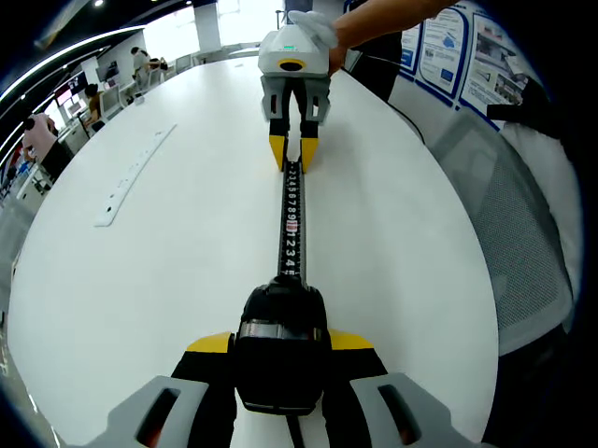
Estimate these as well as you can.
(1) For this photo, is the surface at x=389, y=256 or the surface at x=441, y=161 closer to the camera?
Solution: Between the surface at x=389, y=256 and the surface at x=441, y=161, the one that comes first in depth is the surface at x=389, y=256.
(2) Could you tell me how far apart the surface at x=441, y=161 and the surface at x=269, y=230 really are?
Solution: Measured in 3D, the distance from the surface at x=441, y=161 to the surface at x=269, y=230 is 45.3 centimeters.
(3) Roughly how far is the surface at x=453, y=267 from the surface at x=389, y=256 in the actual scene?
Solution: In the real scene, the surface at x=453, y=267 and the surface at x=389, y=256 are separated by 10.2 centimeters, point to point.
(4) Which sits further from the lens, the surface at x=231, y=309 or the surface at x=309, y=337?
Solution: Comparing how far the surface at x=309, y=337 and the surface at x=231, y=309 are from the camera, the farther is the surface at x=231, y=309.
(5) Can you estimate how far the surface at x=309, y=337 is from the surface at x=178, y=358?
Solution: The surface at x=309, y=337 lies at a distance from the surface at x=178, y=358 of about 13.9 centimeters.
